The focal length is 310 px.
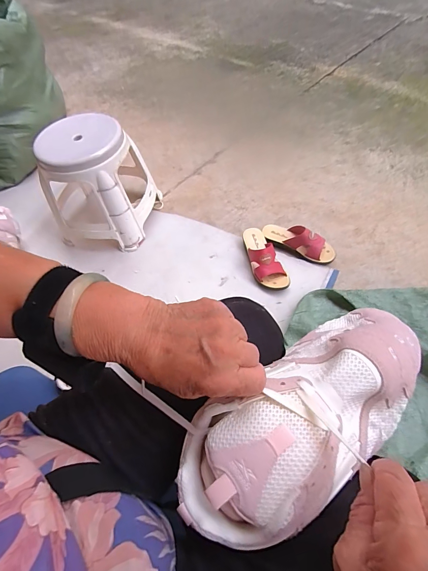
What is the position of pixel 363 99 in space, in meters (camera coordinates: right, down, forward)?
(0.687, -0.856, 1.445)

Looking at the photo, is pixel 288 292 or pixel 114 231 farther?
pixel 114 231

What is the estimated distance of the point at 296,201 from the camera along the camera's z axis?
3.579 ft

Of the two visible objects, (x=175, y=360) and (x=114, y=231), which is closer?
(x=175, y=360)

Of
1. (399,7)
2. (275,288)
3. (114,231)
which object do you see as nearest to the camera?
(275,288)

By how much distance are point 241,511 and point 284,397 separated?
89mm

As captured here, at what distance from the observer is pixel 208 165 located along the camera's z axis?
124.6 centimetres

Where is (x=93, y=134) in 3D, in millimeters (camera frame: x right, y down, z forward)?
(-324, -406, 845)

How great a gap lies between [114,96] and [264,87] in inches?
30.35

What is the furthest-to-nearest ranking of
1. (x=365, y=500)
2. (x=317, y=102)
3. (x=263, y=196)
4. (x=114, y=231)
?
(x=317, y=102), (x=263, y=196), (x=114, y=231), (x=365, y=500)

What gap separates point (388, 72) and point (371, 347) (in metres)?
1.840

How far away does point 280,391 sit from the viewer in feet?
0.879

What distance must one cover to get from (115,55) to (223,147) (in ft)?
3.986

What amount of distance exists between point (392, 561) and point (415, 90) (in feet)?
6.177

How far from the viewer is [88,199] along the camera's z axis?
121.4cm

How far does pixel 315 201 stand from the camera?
109.3 centimetres

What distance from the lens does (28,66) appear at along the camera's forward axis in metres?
1.075

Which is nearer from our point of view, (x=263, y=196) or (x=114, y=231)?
(x=114, y=231)

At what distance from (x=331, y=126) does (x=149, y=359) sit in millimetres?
1434

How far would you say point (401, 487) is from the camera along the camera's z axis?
16.8 centimetres

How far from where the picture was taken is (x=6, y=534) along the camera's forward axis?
16.9 cm

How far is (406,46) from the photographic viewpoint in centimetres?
172.4

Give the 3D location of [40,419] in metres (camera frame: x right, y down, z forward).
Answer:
(-0.188, 0.145, 0.341)
